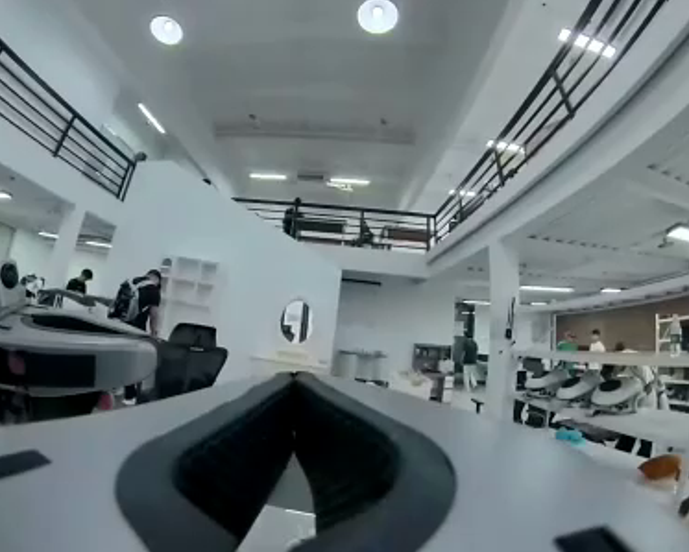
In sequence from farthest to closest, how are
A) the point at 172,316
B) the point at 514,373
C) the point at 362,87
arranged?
the point at 362,87, the point at 172,316, the point at 514,373

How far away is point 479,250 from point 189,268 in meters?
4.048

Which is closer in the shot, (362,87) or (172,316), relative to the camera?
(172,316)

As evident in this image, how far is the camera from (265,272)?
12.731ft

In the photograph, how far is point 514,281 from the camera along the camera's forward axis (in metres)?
2.997

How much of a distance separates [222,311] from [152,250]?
158.4 cm

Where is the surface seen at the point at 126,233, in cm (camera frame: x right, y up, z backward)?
(-367.3, 63.9, -381.9)

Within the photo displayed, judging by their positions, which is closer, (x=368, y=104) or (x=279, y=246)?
(x=279, y=246)

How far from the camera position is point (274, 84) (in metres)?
4.987

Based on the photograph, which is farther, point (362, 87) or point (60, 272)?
point (362, 87)

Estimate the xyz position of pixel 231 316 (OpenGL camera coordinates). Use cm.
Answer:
(-155.2, -59.7, -369.5)

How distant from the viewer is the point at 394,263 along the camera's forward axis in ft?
17.944

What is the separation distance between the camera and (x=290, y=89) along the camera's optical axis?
5.137 m

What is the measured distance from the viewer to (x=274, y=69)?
460.4 centimetres

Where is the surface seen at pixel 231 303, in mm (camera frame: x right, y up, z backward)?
(-1567, -418, -3723)

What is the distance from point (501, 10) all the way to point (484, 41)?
543 millimetres

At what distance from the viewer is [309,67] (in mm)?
4560

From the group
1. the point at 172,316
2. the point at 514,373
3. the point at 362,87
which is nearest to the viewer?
the point at 514,373

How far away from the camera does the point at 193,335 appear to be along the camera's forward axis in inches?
69.27

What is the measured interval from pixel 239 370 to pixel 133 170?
13.522 ft

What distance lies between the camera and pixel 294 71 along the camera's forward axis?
4.647 metres

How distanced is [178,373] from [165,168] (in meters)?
4.009

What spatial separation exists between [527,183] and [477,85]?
2349 millimetres
